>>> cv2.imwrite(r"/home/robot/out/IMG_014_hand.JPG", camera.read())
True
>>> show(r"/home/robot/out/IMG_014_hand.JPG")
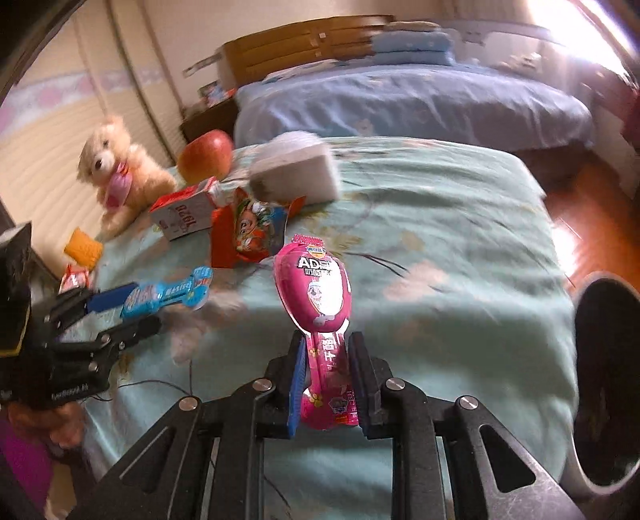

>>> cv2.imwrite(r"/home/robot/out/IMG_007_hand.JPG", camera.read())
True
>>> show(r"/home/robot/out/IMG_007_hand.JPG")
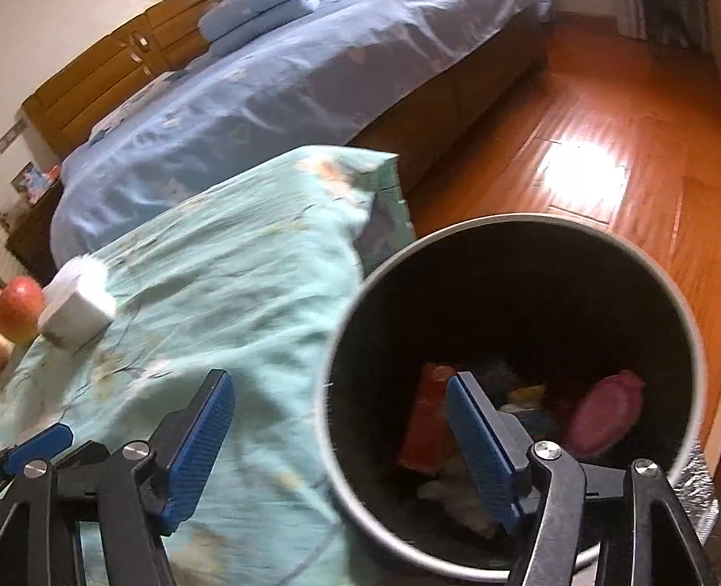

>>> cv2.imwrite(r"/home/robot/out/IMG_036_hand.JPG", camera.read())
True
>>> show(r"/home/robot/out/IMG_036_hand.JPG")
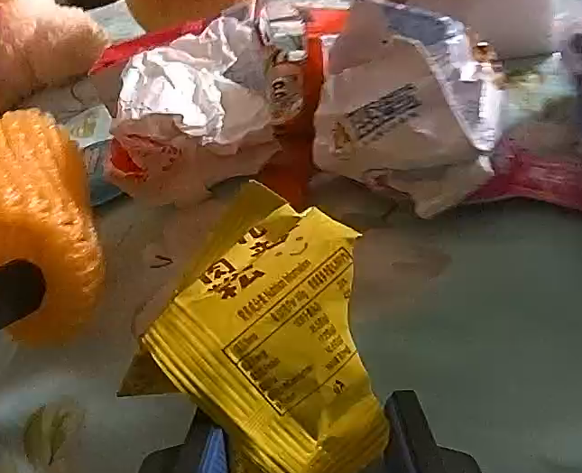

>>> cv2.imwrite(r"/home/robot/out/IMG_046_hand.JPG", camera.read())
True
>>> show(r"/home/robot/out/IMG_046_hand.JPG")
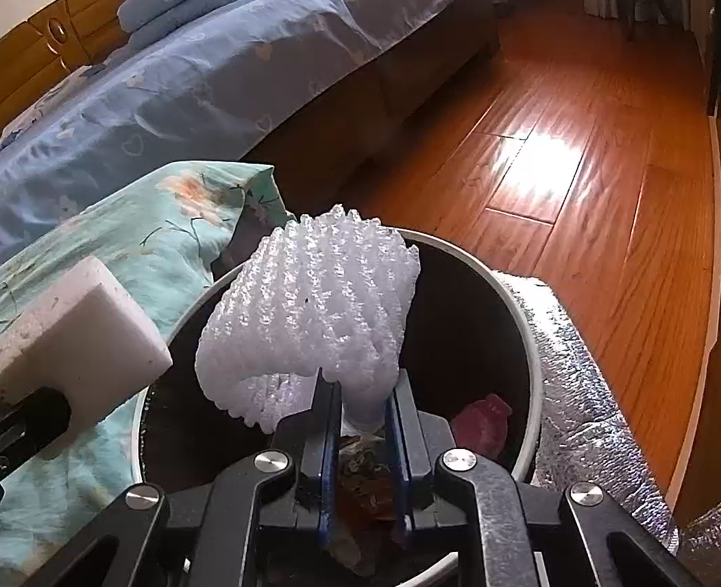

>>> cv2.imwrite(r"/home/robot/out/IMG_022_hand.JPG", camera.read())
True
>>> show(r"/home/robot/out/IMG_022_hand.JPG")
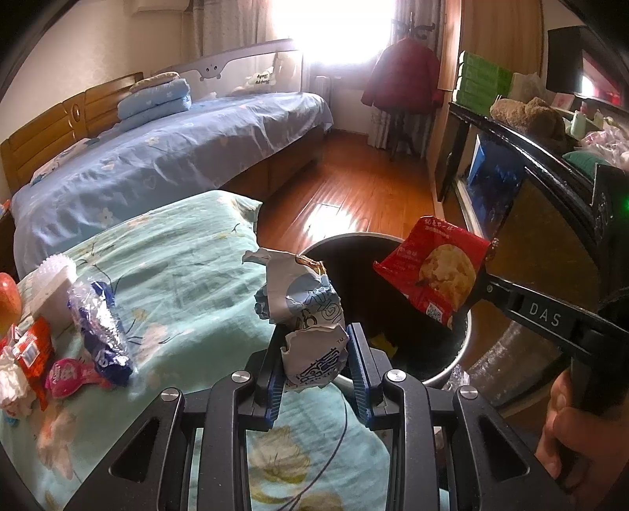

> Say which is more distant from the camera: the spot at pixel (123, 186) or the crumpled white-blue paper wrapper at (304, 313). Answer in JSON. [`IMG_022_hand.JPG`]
{"estimate": "spot at pixel (123, 186)"}
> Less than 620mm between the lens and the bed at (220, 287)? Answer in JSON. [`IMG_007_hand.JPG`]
{"estimate": true}
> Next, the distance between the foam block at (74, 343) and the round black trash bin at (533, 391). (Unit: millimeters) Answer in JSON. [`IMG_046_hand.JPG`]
{"estimate_mm": 168}
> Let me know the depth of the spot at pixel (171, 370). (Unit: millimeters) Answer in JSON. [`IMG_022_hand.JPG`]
{"estimate_mm": 144}
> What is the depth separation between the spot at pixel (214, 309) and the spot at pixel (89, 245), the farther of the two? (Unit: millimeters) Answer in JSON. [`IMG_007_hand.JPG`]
{"estimate_mm": 228}
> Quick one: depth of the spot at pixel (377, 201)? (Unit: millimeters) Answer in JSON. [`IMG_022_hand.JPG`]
{"estimate_mm": 1289}
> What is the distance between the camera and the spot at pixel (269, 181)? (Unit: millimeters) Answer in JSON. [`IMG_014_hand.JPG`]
{"estimate_mm": 202}
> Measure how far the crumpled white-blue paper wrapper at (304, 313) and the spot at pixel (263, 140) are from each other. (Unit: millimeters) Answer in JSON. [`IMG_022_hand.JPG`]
{"estimate_mm": 951}
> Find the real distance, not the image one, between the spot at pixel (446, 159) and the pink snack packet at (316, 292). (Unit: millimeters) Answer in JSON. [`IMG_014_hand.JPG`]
{"estimate_mm": 220}
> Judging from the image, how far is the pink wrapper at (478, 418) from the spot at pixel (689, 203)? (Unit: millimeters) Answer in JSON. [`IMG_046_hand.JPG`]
{"estimate_mm": 857}
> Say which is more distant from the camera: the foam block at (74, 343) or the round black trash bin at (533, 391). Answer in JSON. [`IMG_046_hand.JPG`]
{"estimate": "round black trash bin"}
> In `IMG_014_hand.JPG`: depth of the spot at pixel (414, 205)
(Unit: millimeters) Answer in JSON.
{"estimate_mm": 192}
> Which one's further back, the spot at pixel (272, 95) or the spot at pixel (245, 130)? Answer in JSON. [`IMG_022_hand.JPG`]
{"estimate": "spot at pixel (272, 95)"}
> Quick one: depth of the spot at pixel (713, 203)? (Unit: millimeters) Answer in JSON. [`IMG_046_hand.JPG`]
{"estimate_mm": 680}
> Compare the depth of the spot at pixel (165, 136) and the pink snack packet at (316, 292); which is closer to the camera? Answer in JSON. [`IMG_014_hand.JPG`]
{"estimate": "pink snack packet at (316, 292)"}
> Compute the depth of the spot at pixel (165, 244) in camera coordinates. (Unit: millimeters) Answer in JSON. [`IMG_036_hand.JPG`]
{"estimate_mm": 213}
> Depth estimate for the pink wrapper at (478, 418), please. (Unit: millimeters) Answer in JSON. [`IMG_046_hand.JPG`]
{"estimate_mm": 224}
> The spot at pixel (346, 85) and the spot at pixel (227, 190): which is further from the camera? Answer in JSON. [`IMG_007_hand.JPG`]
{"estimate": "spot at pixel (346, 85)"}
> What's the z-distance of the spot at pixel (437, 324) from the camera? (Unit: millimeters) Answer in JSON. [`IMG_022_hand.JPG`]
{"estimate_mm": 275}
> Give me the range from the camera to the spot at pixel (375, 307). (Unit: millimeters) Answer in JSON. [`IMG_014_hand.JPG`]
{"estimate_mm": 141}
